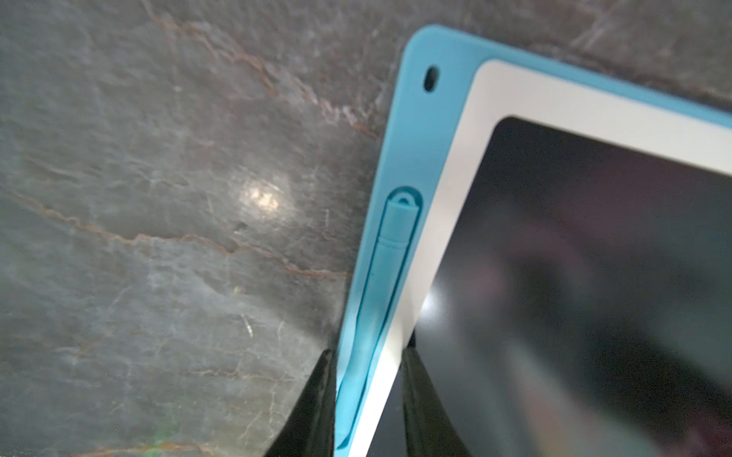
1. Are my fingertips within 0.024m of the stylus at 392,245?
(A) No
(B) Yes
A
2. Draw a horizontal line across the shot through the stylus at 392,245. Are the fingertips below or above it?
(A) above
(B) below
B
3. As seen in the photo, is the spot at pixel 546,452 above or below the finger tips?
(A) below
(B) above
A
